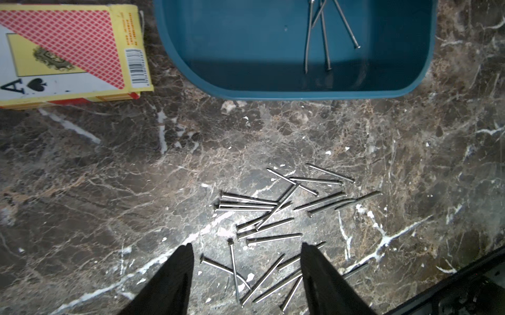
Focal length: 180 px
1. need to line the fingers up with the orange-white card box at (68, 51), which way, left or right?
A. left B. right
A.
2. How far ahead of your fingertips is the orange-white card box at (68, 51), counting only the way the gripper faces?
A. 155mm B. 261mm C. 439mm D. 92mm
D.
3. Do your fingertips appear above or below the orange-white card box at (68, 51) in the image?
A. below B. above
A.
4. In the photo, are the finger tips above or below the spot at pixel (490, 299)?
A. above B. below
A.
